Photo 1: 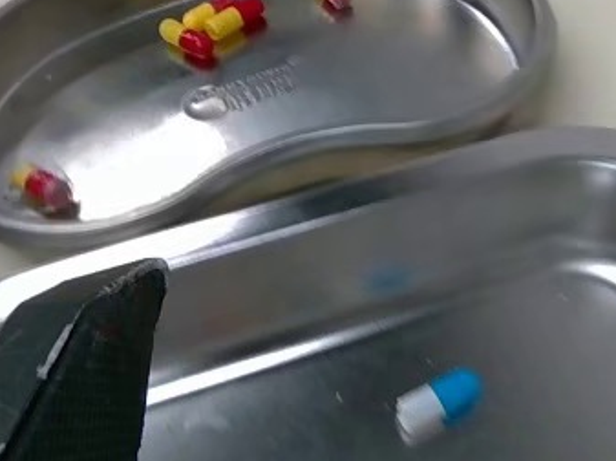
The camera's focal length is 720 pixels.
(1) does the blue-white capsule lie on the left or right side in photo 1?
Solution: Right.
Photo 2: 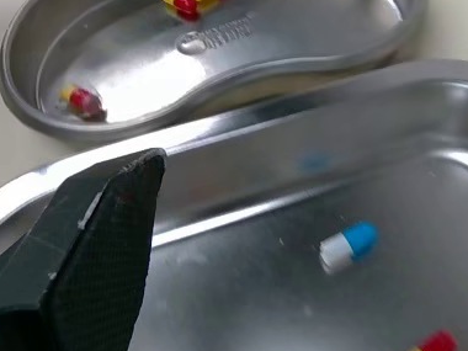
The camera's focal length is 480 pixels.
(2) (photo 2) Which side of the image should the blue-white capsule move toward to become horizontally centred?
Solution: Left.
